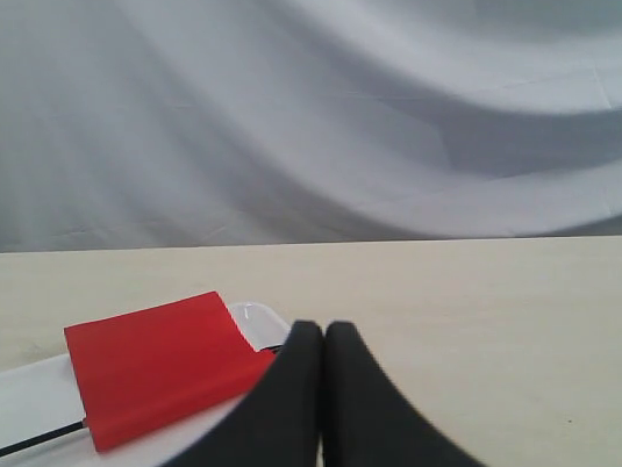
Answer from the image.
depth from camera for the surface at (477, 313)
Around 55.8 centimetres
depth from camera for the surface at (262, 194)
Around 77.3 centimetres
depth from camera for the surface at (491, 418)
Around 42.6 centimetres
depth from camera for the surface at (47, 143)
Around 74.7 centimetres
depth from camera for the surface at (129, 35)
Around 68.3 centimetres
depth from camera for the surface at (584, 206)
Around 80.2 centimetres
